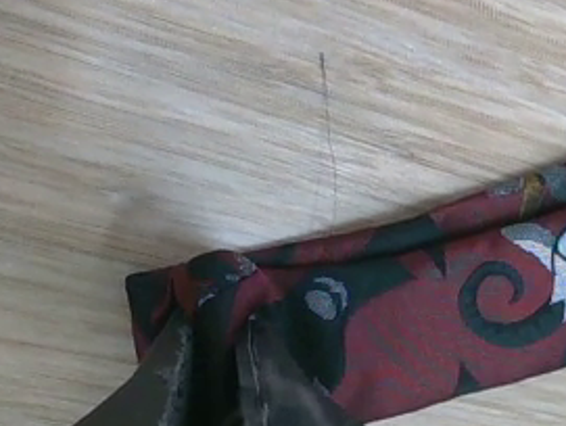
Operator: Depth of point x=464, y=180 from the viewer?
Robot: It's about 6.8 inches away.
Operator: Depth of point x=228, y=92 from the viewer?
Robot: It's about 6.0 inches away.
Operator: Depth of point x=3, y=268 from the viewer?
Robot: It's about 5.6 inches away.
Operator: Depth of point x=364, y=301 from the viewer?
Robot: It's about 6.4 inches away.
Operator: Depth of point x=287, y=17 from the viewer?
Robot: It's about 6.1 inches away.
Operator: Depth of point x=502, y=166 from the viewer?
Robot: It's about 6.9 inches away.
